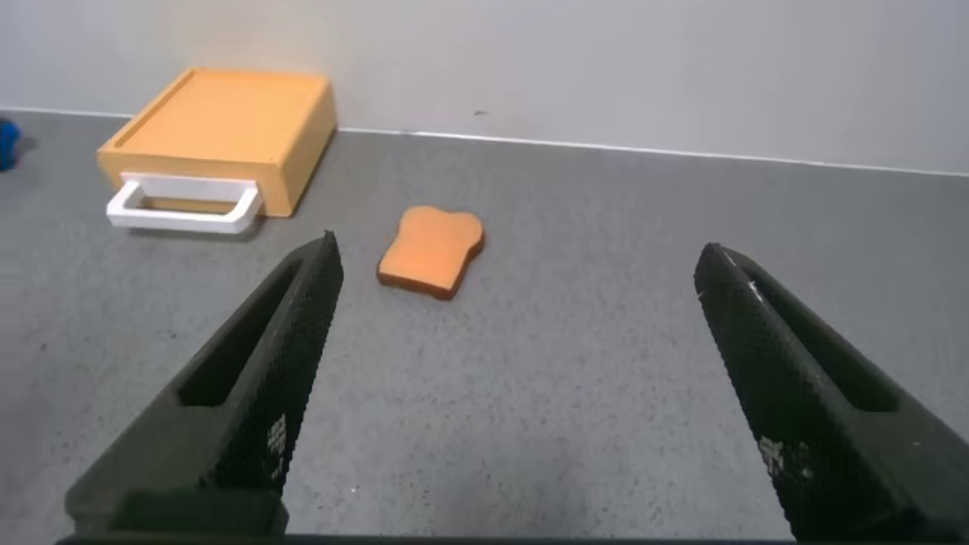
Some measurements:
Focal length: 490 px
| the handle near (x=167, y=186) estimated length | 6.0 inches |
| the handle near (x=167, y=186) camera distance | 21.2 inches |
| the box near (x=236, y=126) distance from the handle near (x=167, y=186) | 4.1 inches |
